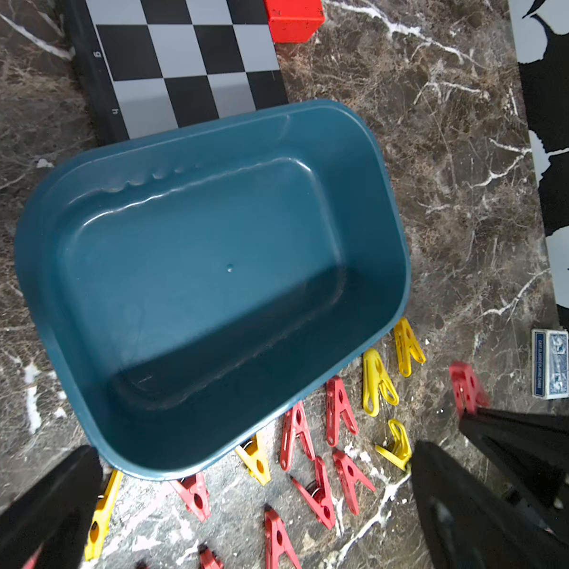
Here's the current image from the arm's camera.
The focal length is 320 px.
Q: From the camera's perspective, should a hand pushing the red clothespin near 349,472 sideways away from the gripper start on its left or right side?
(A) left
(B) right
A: (A) left
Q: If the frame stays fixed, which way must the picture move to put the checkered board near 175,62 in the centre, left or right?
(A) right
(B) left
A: (A) right
